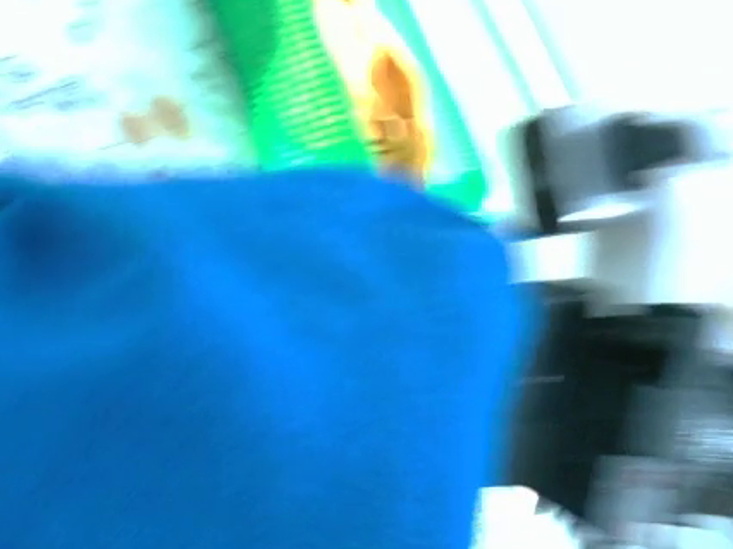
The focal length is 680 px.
1. What's the distance from my viewpoint to pixel (143, 159)?
Roughly 401 mm.
2. How far away does pixel (418, 67) sit from the point where this was shot?
Its depth is about 675 mm.
3. Which object lies further away from the lens, pixel (720, 357) or pixel (687, 162)?
The farther one is pixel (687, 162).
4. Can you tell me whether pixel (658, 296) or pixel (721, 95) is closer to the camera?
Pixel (658, 296) sits closer.
5. depth of pixel (678, 327)
It's about 190 mm away.
6. In three-dimensional space, how far apart are pixel (720, 357) and pixel (687, 162)?
About 64 mm apart.
7. Kindly provide the distance between pixel (721, 95) and pixel (143, 159).
roughly 530 mm
